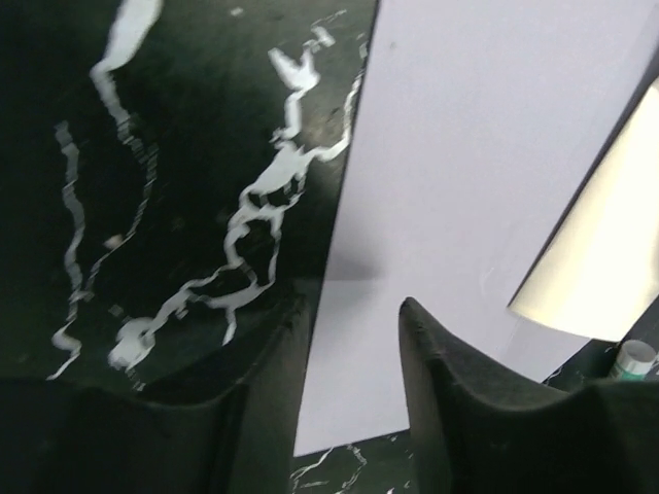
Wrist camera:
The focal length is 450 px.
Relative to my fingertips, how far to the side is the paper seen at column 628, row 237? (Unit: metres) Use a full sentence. Taken left-right from the claw, the paper seen at column 628, row 237 is located 0.118 metres to the right.
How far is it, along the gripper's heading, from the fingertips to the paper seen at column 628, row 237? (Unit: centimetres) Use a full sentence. The fingertips would come level with the paper seen at column 628, row 237 after a forward move of 4.4 centimetres.
